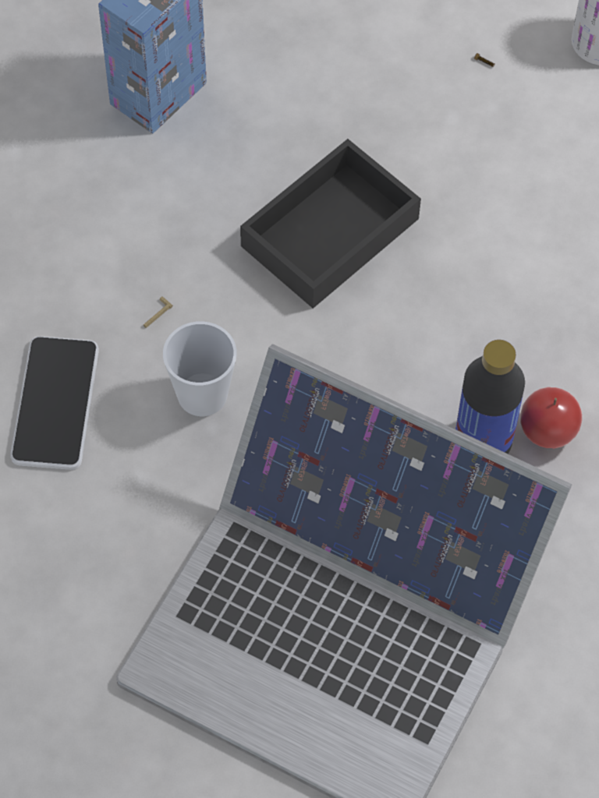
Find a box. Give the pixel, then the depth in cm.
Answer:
(153, 56), 208.9 cm

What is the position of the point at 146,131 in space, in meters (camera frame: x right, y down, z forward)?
(-0.164, -0.287, 2.195)

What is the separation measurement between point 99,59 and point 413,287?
0.44 metres

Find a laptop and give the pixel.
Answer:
(347,587)

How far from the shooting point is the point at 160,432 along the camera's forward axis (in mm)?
2020

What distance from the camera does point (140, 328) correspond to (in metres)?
2.08

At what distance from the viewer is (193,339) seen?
2.00m

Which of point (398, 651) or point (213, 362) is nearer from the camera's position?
point (398, 651)

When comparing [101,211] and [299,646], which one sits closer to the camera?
[299,646]

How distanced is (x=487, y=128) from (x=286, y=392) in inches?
18.66

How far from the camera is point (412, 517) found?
188.5 cm

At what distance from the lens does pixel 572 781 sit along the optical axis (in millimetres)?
1854

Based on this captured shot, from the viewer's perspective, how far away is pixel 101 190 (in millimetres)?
2157

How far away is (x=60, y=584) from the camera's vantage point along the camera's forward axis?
194.2cm

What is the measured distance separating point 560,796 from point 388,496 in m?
0.31

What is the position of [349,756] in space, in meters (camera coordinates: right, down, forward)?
(0.045, 0.323, 1.850)

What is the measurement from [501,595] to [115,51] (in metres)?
0.70

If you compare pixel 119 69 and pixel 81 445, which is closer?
pixel 81 445

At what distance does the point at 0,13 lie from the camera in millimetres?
2269
